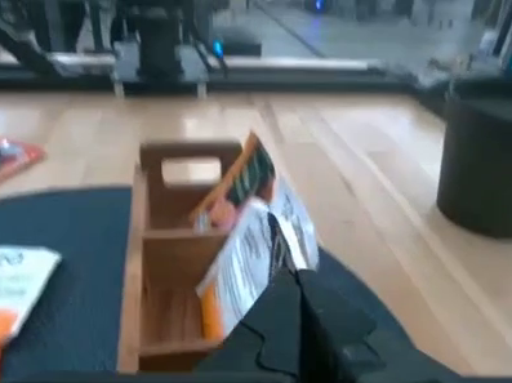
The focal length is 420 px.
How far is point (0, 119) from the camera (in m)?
0.461
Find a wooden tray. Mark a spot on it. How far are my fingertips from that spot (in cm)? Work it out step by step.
Where the fingertips would meet: at (292, 299), depth ≈ 10.9 cm
Wooden tray: at (169, 257), depth ≈ 23.2 cm
Ahead = object depth − fingertip depth = 23.2 − 10.9 = 12.3 cm
Right of the fingertips ≈ -5.6 cm
Down from the fingertips ≈ -0.2 cm
Distance = √(ahead² + right² + down²) = √(12.3² + (-5.6)² + (-0.2)²) = 13.5 cm
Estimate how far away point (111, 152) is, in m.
0.410
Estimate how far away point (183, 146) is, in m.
0.280
